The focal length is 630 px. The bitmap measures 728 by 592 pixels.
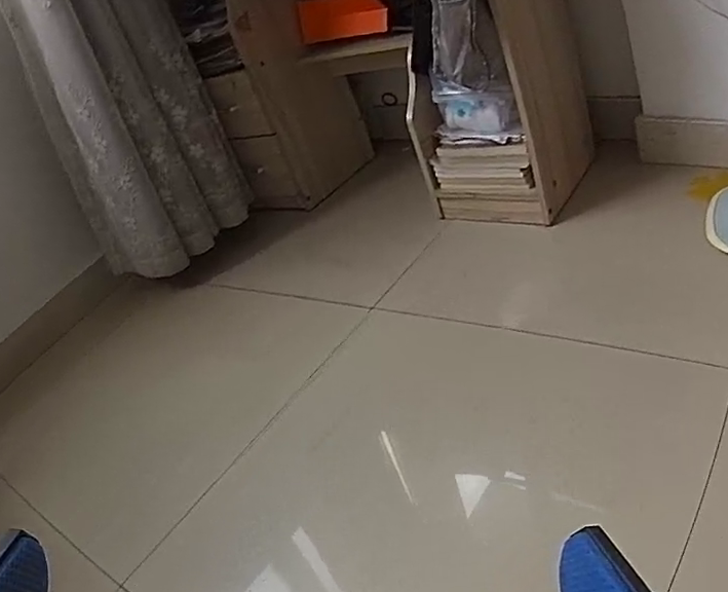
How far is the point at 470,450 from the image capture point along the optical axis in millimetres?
755

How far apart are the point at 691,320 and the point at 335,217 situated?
834 millimetres

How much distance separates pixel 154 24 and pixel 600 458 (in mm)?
1176

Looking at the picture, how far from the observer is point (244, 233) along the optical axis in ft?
4.96

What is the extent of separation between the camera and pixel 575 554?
0.338 feet

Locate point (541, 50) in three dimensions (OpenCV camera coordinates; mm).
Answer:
(317, -435, 1032)

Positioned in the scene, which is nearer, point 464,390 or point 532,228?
point 464,390

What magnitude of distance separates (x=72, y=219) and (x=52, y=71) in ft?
1.39

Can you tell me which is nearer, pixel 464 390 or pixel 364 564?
pixel 364 564

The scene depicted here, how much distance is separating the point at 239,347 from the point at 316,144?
601 mm

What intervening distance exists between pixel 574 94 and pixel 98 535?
1152 mm

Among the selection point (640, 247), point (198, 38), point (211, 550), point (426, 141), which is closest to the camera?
point (211, 550)

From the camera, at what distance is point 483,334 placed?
92.9 cm

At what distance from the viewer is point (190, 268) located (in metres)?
1.44

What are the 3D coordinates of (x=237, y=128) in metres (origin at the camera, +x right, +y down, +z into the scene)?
(-0.287, -0.393, 1.424)

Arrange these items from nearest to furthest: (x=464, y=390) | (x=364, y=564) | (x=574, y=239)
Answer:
(x=364, y=564) → (x=464, y=390) → (x=574, y=239)

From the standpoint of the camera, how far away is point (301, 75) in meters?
1.43

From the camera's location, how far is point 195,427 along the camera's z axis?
0.96m

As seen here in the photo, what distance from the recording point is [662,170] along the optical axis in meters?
1.14

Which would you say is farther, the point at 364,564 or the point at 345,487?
the point at 345,487

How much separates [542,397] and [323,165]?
0.91m

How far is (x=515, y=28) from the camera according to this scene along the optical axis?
3.106 ft

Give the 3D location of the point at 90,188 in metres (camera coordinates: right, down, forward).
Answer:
(-0.581, -0.242, 1.264)
